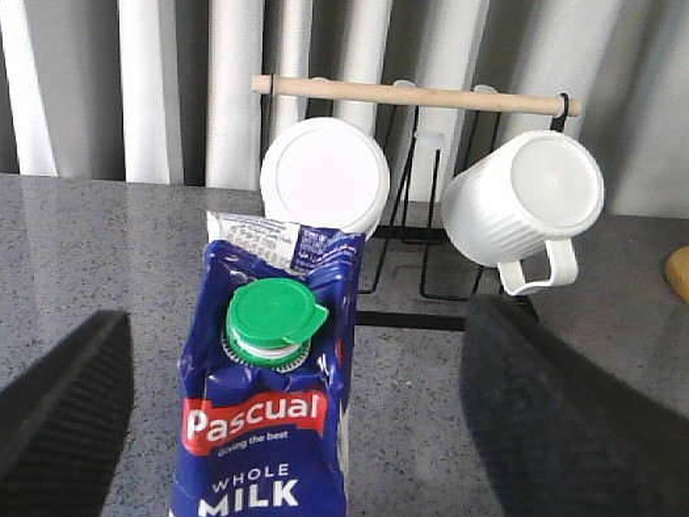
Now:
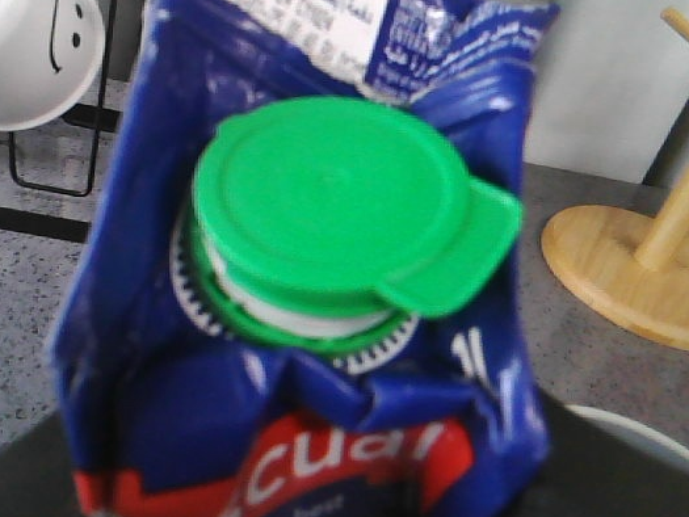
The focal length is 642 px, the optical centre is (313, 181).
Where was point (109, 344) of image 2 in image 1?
on the gripper
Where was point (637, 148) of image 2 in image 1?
out of view
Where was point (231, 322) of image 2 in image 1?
moved
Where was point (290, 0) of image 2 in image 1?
moved
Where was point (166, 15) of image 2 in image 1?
moved
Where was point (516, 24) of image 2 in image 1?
moved
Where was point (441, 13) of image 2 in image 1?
moved
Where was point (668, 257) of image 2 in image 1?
out of view
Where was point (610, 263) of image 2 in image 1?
out of view
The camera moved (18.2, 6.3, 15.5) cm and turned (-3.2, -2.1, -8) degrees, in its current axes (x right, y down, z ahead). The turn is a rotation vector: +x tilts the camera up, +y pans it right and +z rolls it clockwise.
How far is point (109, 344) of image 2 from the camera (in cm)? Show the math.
Same point in image 1: it moves with the camera, so can't triangulate
Depth ≈ 6.2 cm
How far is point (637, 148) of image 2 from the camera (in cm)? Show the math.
Same point in image 1: out of view, so can't triangulate
Depth ≈ 51.1 cm
